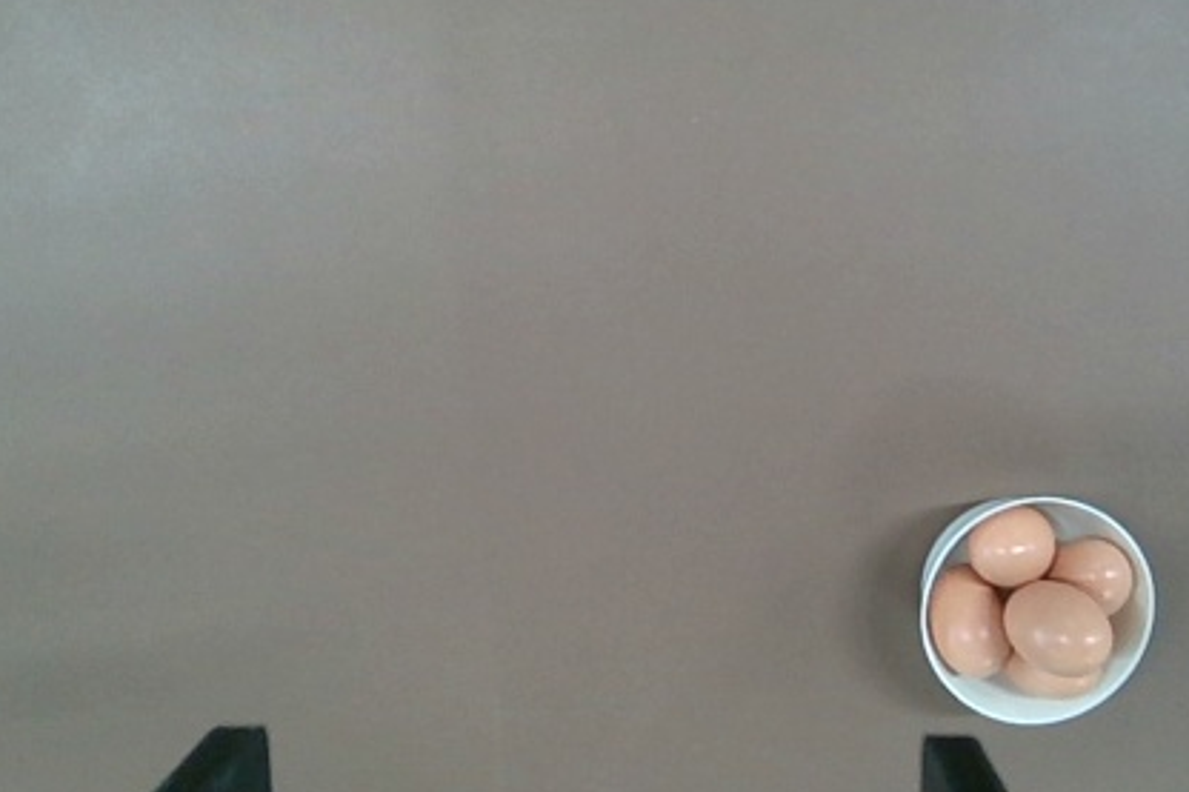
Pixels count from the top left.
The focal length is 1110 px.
What's the actual width across the smooth tan-brown egg near (x=967, y=610)?
approximately 3.5 centimeters
From end to end, how long is the smooth tan-brown egg near (x=967, y=610)?
approximately 5.5 centimeters
I want to know how far the smooth tan-brown egg near (x=967, y=610) is from the camera.
approximately 55.2 centimeters
